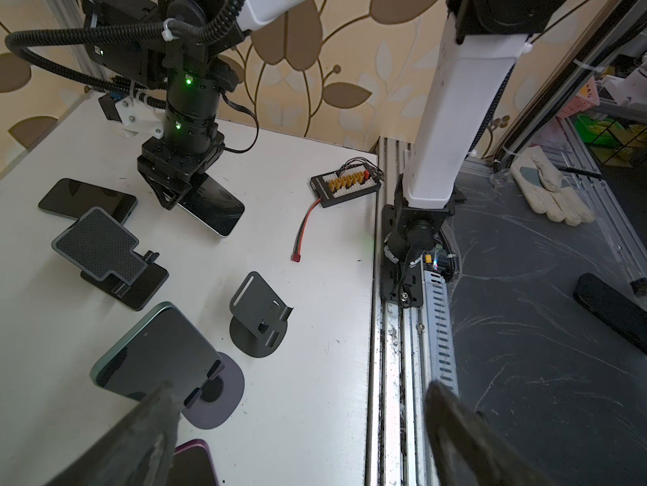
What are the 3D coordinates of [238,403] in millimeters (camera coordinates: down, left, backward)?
(197, 112, -349)

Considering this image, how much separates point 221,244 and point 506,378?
49.0 centimetres

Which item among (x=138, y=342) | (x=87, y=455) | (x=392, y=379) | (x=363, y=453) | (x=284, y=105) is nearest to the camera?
(x=87, y=455)

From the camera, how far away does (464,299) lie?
1.600 feet

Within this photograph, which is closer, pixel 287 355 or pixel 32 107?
pixel 287 355

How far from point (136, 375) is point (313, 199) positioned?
40.6 centimetres

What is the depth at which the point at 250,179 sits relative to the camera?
54.6 centimetres

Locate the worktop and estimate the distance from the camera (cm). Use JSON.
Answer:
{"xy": [315, 294], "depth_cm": 44.7}

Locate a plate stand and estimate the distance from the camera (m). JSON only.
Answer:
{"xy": [105, 252], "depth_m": 0.325}

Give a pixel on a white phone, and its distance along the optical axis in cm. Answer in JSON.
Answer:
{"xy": [214, 206], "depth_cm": 41.7}

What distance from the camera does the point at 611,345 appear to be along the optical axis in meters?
0.489

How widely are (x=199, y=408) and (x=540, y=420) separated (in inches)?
18.52

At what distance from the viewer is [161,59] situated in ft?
0.843

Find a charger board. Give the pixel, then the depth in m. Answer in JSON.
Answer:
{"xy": [347, 184], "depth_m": 0.563}

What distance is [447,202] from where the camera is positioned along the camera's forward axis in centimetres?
36.4

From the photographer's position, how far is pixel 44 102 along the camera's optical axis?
53.0 centimetres

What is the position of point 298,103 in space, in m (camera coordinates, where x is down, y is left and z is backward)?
(-0.315, 0.062, -0.651)

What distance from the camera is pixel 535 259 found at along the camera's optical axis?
22.04 inches

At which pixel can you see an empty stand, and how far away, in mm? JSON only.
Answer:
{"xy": [257, 316], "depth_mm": 340}

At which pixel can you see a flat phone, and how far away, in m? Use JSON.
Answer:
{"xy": [83, 198], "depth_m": 0.447}

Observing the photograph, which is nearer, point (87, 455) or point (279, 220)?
point (87, 455)

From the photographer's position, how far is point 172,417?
0.086 metres

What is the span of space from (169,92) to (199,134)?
0.049 m
